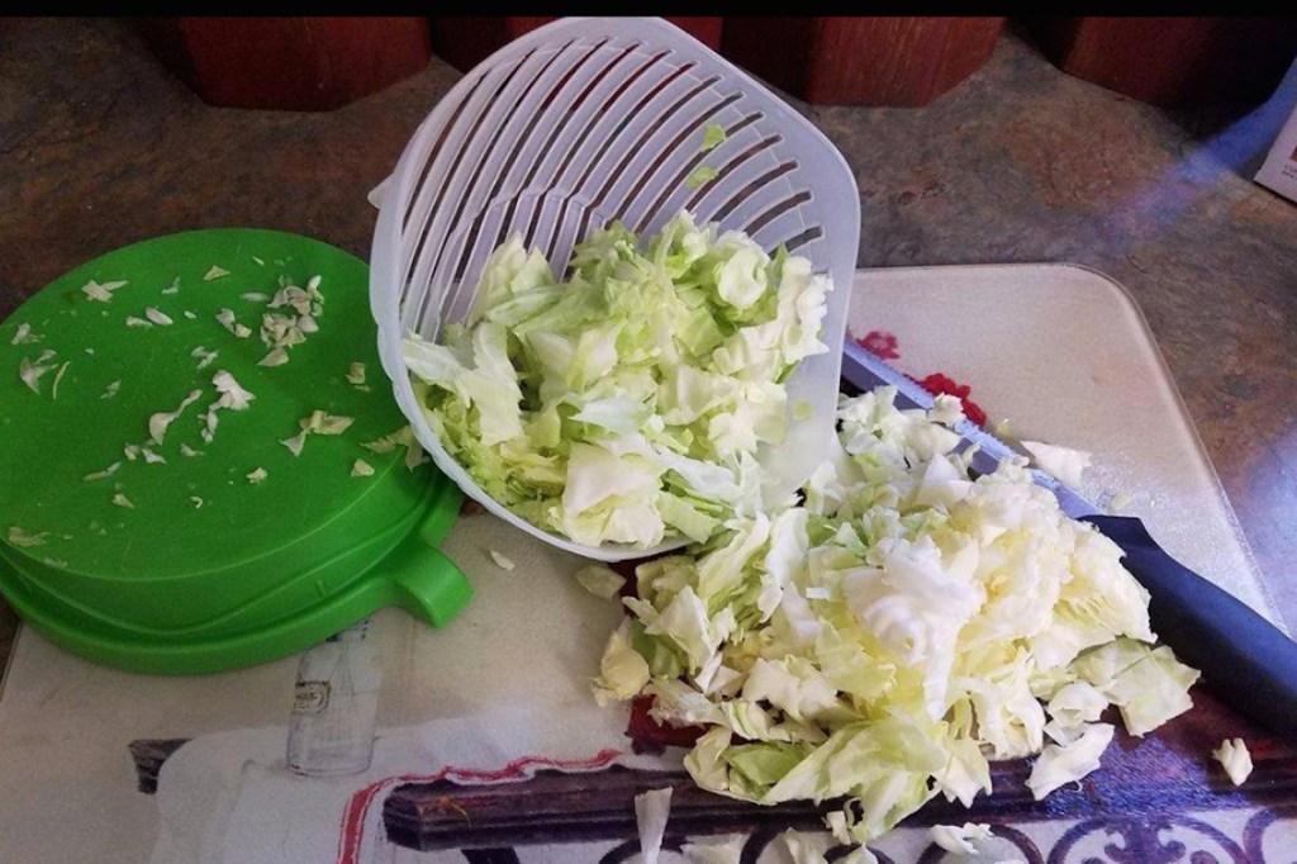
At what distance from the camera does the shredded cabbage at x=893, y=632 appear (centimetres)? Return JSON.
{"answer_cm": 62.8}

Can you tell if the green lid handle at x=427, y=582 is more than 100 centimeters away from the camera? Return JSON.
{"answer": false}

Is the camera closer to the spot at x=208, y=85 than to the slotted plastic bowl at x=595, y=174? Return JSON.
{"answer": false}

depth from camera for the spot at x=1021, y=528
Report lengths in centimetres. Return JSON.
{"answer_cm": 64.7}

